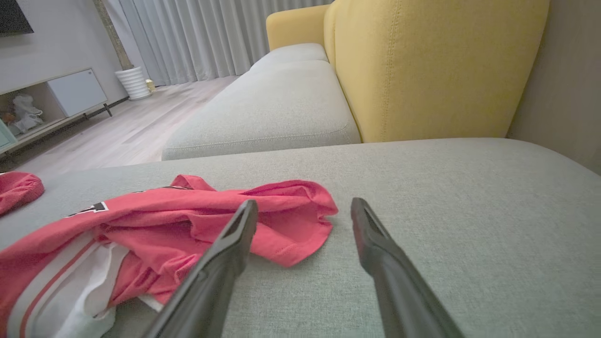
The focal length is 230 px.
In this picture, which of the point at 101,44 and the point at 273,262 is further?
the point at 101,44

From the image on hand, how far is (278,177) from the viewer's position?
34.3 cm

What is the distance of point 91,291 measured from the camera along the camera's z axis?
17.2 cm

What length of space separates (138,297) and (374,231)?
0.725ft

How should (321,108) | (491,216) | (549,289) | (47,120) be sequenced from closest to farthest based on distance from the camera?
(549,289) → (491,216) → (321,108) → (47,120)

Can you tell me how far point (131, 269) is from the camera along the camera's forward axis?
18.7 cm

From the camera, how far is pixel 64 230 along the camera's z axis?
0.180 metres

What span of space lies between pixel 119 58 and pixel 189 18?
1.097 metres

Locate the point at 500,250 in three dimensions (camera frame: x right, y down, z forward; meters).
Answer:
(0.185, 0.058, 0.208)

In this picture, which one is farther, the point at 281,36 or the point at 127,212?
the point at 281,36

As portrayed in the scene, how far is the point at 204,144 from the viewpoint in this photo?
0.616 metres

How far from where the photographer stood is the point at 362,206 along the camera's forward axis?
0.101 m

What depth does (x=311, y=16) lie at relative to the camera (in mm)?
2338

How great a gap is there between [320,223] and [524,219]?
21.2cm

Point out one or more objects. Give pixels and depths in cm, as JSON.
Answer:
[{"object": "low cabinet", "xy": [57, 103], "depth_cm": 191.2}, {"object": "white wall", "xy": [52, 42], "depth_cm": 215.0}, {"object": "ribbed white pot", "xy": [134, 81], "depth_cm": 289.3}, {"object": "yellow backrest", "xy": [436, 66], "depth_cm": 42.8}]

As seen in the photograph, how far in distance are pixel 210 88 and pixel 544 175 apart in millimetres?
3316

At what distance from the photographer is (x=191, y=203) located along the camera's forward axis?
209 mm

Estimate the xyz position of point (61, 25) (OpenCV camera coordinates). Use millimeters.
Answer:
(-2511, -1708, 2239)
